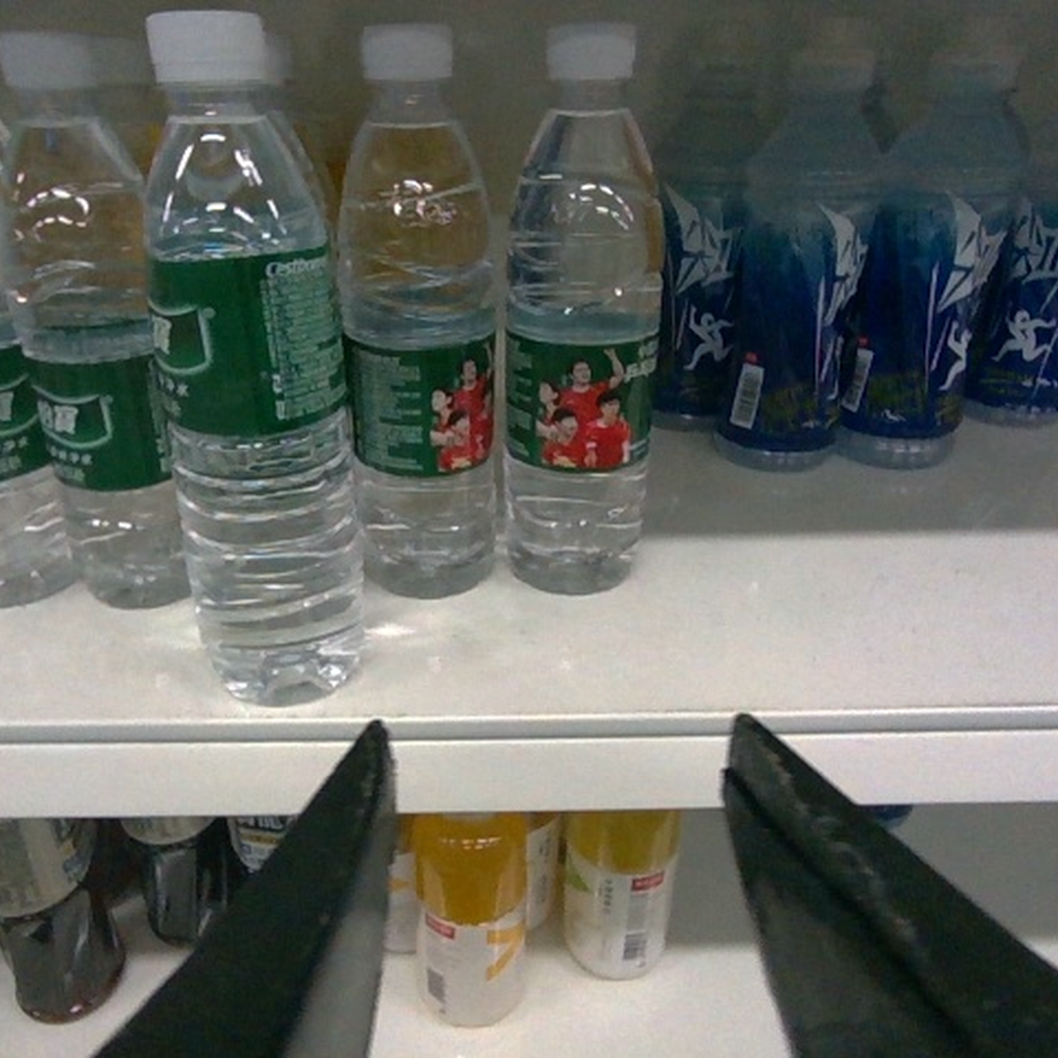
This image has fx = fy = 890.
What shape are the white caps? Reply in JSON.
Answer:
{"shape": "cylindrical"}
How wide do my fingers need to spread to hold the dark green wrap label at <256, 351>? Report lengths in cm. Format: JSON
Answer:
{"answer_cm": 5.5}
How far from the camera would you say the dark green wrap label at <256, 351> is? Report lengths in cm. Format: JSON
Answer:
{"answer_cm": 26.2}
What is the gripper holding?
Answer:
Nothing
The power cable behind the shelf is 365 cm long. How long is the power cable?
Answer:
The power cable is 365 cm long.
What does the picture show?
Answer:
A dark two-fingered gripper in front of white shelves holding bottled drinks, including clear bottles with green labels, blue bottles, and orange and dark drinks below.
